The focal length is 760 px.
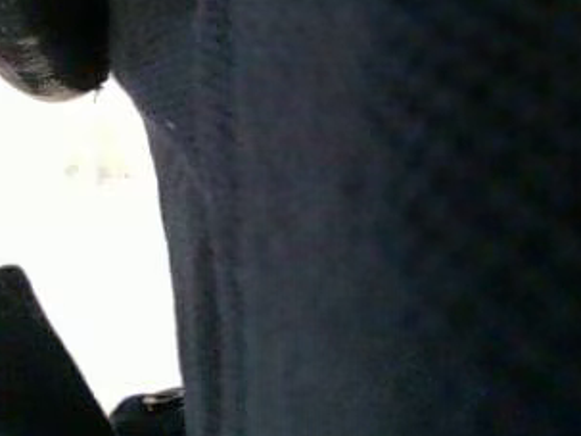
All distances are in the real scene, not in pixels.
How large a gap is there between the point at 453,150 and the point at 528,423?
0.066ft

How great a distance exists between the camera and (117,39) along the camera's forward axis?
8.9cm

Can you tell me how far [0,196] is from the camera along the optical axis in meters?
0.71

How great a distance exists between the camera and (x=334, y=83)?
0.06 m

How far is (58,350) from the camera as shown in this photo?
0.297 ft

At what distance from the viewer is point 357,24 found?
63 mm

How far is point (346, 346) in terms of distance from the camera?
6.3 cm

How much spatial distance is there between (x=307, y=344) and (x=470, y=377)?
0.58 inches

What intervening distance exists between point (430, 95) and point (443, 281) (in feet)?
0.05

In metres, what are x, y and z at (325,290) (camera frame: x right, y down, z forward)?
(0.003, 0.006, 0.065)

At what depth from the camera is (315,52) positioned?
2.60 inches

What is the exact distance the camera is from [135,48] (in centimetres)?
8.5

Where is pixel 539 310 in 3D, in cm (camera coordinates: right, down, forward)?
(1.8, 0.6, 5.6)

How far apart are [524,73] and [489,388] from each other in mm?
23

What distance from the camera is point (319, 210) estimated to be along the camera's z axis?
0.215 feet

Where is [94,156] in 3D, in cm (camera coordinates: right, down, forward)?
(-18.0, -5.7, 69.5)
